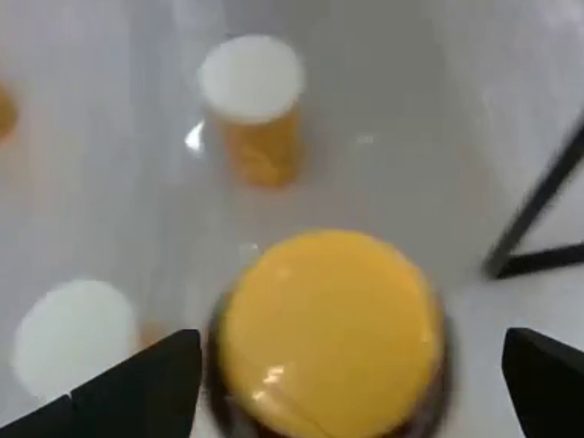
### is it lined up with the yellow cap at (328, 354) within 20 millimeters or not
yes

